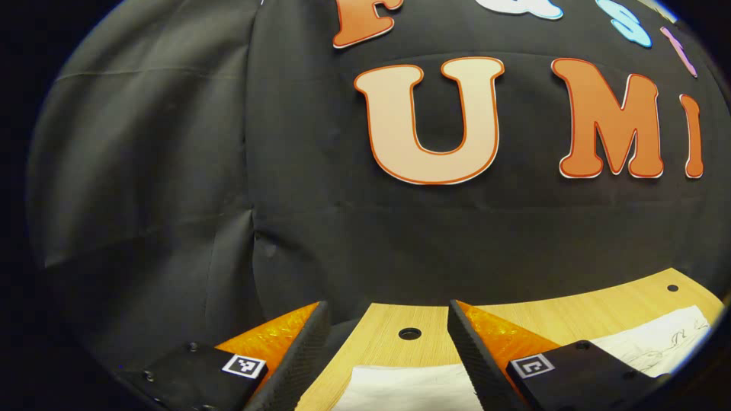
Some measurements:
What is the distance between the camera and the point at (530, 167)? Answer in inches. 19 inches
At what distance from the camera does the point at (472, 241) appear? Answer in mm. 570 millimetres
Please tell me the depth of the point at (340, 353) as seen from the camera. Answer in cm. 46 centimetres
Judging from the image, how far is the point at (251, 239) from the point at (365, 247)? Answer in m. 0.32 metres
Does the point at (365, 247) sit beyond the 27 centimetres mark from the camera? Yes
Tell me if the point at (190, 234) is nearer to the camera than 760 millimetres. Yes
